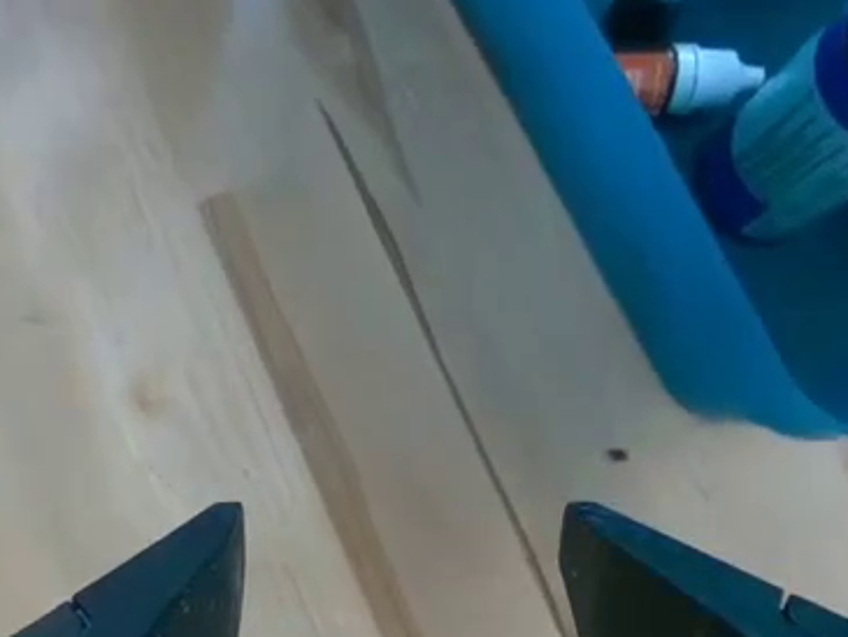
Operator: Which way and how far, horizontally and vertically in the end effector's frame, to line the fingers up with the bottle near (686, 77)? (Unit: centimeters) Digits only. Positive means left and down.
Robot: [-8.0, -7.1]
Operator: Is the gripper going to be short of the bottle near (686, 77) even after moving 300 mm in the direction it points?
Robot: no
